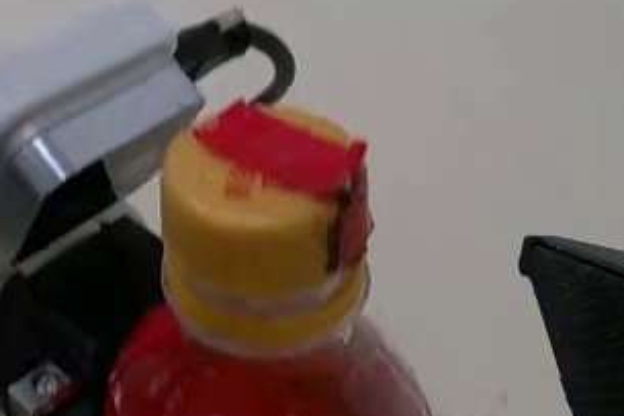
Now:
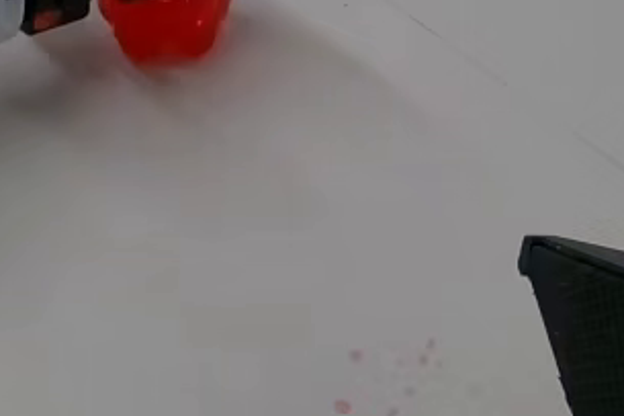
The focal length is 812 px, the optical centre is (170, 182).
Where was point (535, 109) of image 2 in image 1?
[495, 135]
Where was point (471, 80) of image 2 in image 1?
[444, 112]
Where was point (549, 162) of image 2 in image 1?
[502, 177]
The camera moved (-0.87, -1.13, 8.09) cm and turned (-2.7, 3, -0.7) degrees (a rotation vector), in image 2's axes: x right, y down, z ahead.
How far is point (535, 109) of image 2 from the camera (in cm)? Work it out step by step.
In image 1: (495, 135)
Lens distortion: small
With the camera's turn undone = (495, 135) rotated by (2.7, -3, 0.7) degrees = (448, 101)
Disparity in x = 448 - 535 = -87 px
Pixels from centre = 448 - 170 = 278 px
Depth = (focal length * move right - pixels from centre * move ahead) / disparity = (812 * (-0.87) - 278 * 8.09) / (-87) = (-706.44 - 2249.02) / (-87) = -2955.46 / (-87) = 34.0 cm
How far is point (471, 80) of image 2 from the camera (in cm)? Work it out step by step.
In image 1: (444, 112)
Lens distortion: small
With the camera's turn undone = (444, 112) rotated by (2.7, -3, 0.7) degrees = (400, 78)
Disparity in x = 400 - 471 = -71 px
Pixels from centre = 400 - 170 = 230 px
Depth = (focal length * move right - pixels from centre * move ahead) / disparity = (812 * (-0.87) - 230 * 8.09) / (-71) = (-706.44 - 1860.7) / (-71) = -2567.14 / (-71) = 36.2 cm
